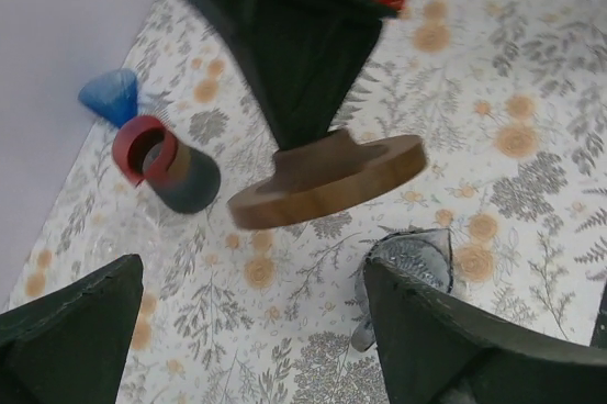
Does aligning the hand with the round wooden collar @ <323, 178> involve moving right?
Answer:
Yes.
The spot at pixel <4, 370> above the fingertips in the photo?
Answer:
No.
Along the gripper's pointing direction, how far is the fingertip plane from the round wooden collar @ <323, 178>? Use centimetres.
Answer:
5.1
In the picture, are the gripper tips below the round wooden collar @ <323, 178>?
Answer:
Yes.
